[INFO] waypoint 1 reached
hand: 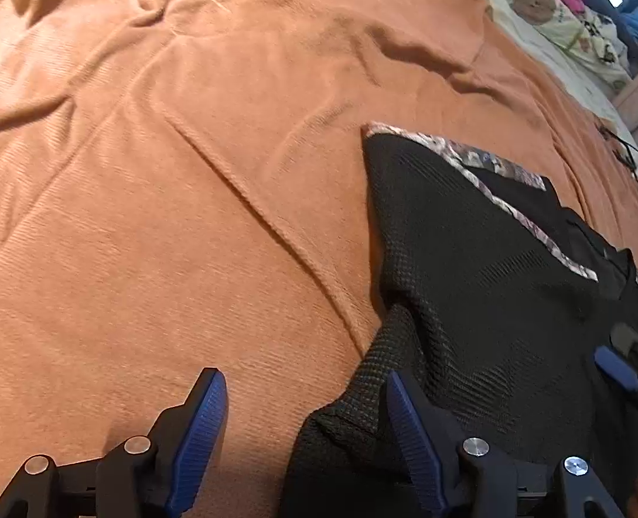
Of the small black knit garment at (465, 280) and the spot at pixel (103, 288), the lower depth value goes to the spot at pixel (103, 288).
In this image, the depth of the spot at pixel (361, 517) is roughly 107 millimetres.
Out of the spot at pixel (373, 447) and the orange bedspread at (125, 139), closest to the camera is the spot at pixel (373, 447).
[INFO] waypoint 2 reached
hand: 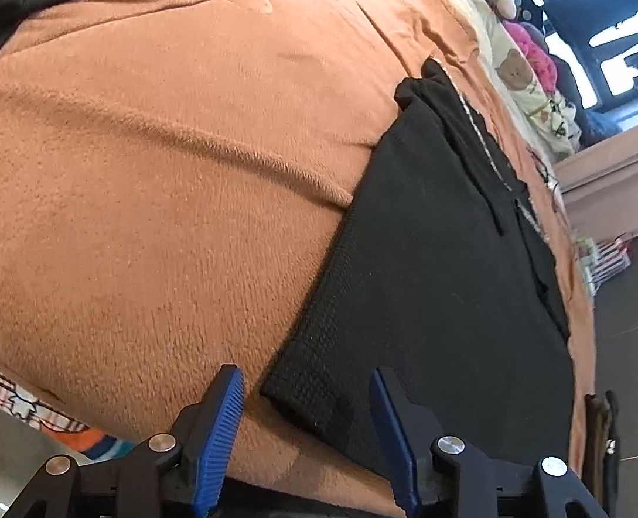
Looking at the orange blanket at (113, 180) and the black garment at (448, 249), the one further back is the black garment.
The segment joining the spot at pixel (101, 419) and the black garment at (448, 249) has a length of 241 millimetres.
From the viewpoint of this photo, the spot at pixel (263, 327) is 128 millimetres away.
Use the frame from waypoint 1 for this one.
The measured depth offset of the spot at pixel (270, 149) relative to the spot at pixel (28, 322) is 81 millimetres.
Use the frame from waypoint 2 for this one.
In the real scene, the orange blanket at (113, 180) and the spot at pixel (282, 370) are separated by 87 millimetres, point to point.
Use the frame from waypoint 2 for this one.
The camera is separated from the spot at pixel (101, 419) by 86 millimetres.
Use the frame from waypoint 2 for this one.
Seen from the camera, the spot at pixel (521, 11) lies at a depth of 1489 millimetres.
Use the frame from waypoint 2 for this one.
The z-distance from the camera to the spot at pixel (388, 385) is 99 millimetres.
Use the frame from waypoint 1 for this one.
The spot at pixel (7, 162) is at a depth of 122 millimetres.
